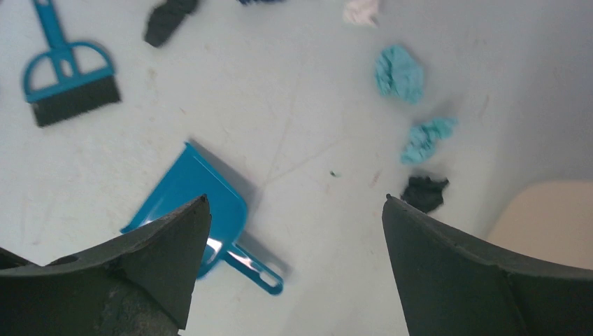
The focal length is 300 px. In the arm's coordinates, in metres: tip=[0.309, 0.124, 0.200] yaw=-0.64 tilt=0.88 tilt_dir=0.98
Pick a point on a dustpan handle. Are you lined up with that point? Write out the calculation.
Dustpan handle: at (240, 259)
Spot straight below the gripper: (306, 180)
Offset right in the image ~ -0.075 m
Offset up in the image ~ -0.089 m
Image right, in the arm's axes = (cos(yaw), sin(yaw)) = (cos(-0.64), sin(-0.64)) = (0.802, -0.597)
Image up, in the arm's axes = (-sin(yaw), cos(yaw)) = (0.597, 0.802)
Move = offset right * image right + offset up * image up = -0.075 * (0.802, -0.597) + (-0.089) * (0.597, 0.802) = (-0.113, -0.027) m
New position = tip + move = (0.309, 0.124) + (-0.113, -0.027) = (0.196, 0.097) m
Distance to move = sqrt((-0.113)**2 + (-0.027)**2) = 0.116 m
Lined up (within 0.02 m)? 0.116 >= 0.02, so no
